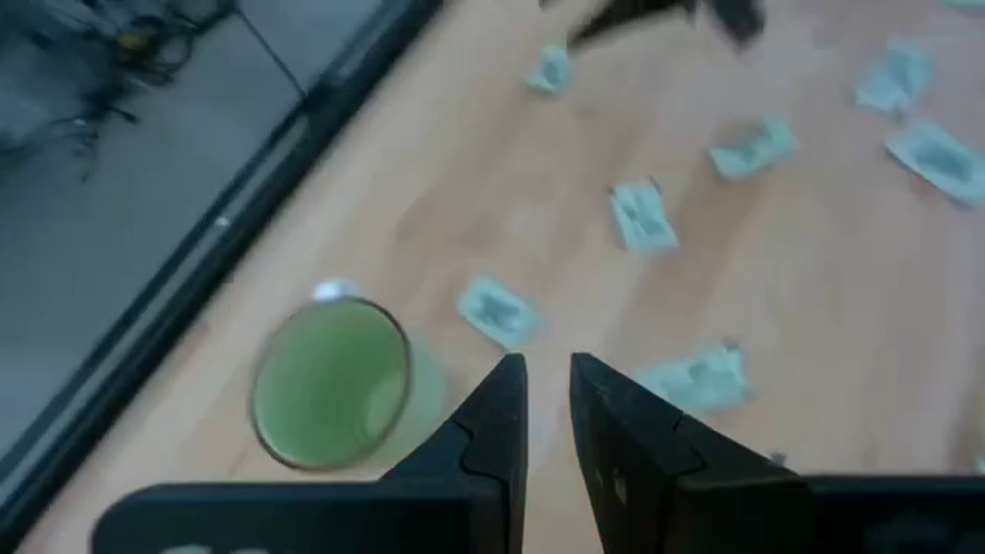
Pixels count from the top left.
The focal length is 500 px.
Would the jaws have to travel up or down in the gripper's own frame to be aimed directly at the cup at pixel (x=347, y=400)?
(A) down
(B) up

(A) down

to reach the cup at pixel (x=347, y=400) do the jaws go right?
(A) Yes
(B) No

(B) No

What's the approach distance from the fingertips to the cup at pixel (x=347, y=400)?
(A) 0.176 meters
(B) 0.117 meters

(A) 0.176 meters

